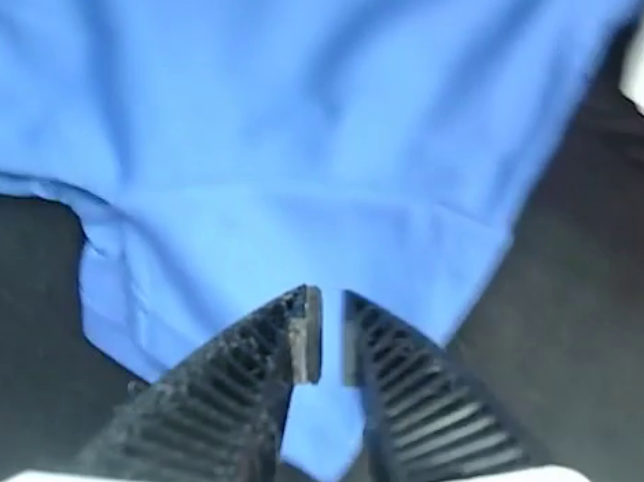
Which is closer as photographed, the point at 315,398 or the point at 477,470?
the point at 477,470

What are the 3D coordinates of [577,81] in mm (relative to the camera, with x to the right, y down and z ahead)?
(88, -55, 211)

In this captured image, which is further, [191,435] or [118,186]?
[118,186]

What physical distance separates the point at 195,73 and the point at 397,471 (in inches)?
6.28

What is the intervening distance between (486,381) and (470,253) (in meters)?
0.05

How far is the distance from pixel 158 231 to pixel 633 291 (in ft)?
0.58

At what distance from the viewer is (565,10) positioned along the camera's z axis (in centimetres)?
20.5

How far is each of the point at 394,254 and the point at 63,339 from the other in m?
0.12

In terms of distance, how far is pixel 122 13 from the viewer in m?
0.20

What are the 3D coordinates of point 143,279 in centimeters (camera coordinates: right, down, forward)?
(-6.5, 1.4, 22.9)

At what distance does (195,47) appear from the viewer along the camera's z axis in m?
0.21

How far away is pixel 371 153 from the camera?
0.21m

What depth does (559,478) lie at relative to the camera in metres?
0.08

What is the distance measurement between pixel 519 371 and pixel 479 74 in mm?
113

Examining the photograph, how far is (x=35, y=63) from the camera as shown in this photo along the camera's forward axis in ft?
0.69

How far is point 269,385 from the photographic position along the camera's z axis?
104mm

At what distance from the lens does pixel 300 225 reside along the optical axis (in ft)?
0.73

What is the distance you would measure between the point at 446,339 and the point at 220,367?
0.15 meters

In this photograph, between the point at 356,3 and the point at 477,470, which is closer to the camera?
the point at 477,470

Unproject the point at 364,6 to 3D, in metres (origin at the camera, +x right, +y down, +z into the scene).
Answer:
(0.014, -0.078, 0.204)

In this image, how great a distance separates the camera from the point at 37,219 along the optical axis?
0.732 ft
